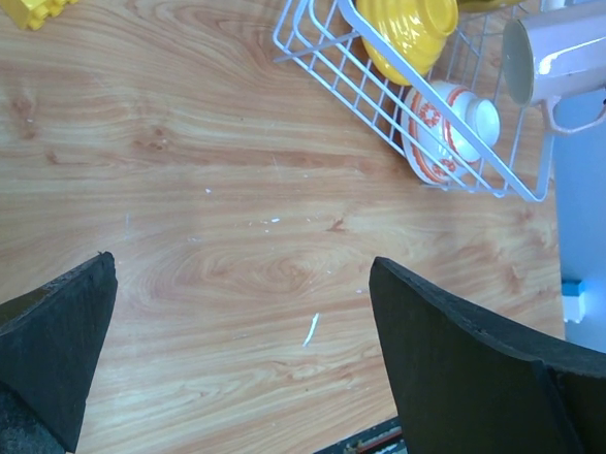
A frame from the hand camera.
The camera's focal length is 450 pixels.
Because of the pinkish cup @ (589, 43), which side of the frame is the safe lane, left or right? left
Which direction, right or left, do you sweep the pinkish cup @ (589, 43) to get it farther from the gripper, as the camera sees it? right
